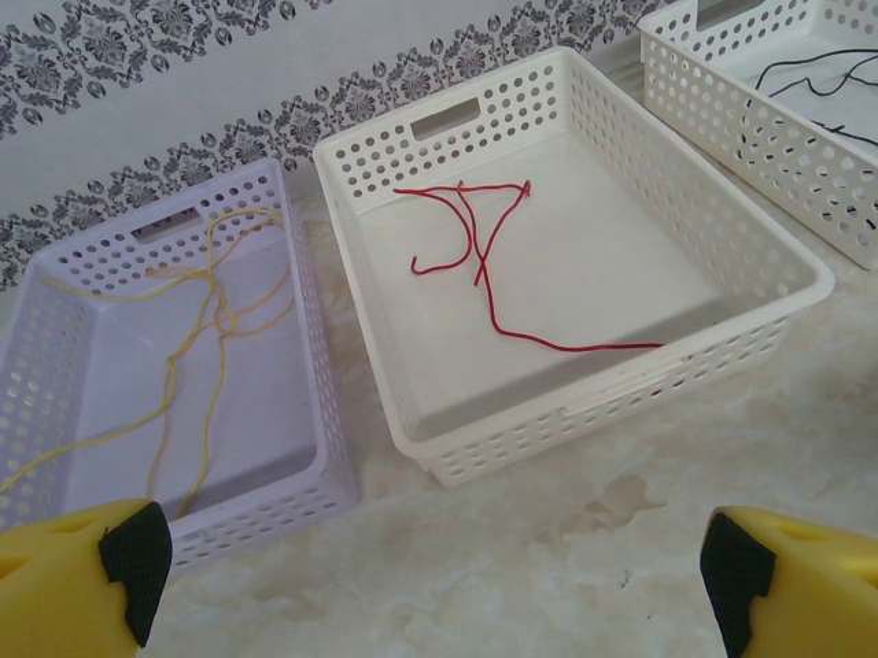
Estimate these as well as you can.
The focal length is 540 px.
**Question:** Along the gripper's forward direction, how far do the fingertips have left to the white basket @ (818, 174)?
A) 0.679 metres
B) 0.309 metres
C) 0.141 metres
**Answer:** B

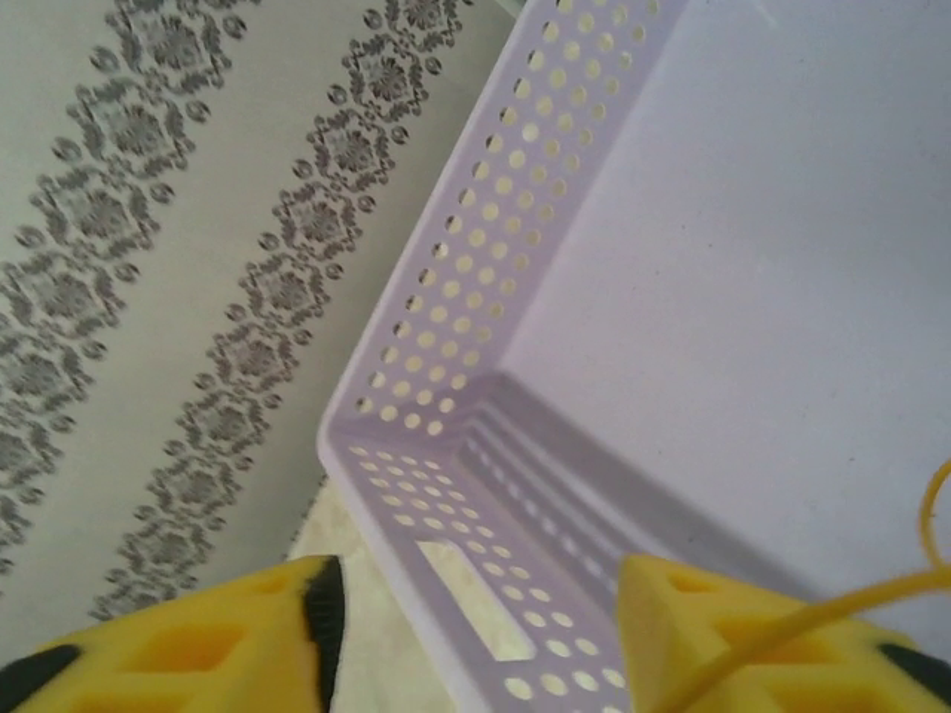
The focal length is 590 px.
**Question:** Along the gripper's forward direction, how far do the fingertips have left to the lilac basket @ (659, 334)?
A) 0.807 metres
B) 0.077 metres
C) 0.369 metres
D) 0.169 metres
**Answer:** D

